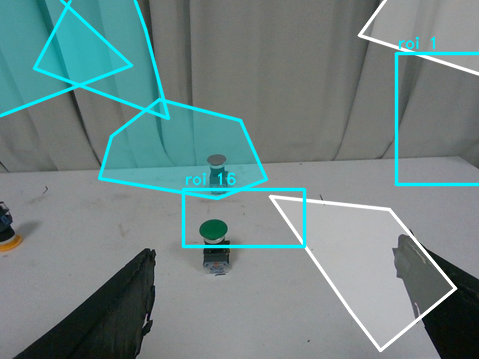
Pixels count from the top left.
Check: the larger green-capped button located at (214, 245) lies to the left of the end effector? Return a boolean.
true
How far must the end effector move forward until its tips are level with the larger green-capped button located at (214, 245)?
I'd say 22.6 cm.
